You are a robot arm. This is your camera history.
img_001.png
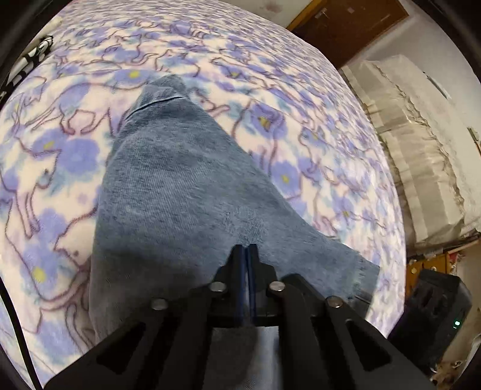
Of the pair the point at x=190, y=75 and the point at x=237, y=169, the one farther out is the point at x=190, y=75.
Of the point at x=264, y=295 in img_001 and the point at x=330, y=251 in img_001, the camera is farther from the point at x=330, y=251 in img_001.
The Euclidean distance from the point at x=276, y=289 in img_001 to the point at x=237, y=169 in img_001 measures 91 mm.
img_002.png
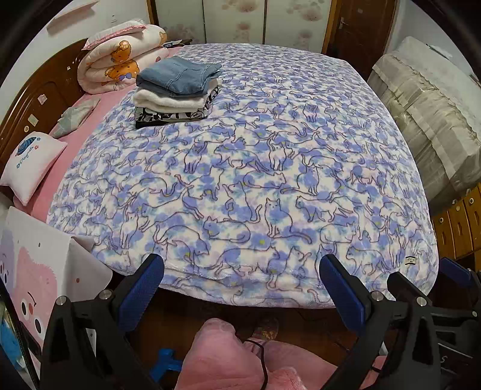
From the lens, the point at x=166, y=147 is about 558 mm away.
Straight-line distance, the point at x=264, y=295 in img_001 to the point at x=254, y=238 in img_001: 59 mm.
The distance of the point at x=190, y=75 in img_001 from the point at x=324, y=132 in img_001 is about 248 mm.
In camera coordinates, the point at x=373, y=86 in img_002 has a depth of 1298 mm.
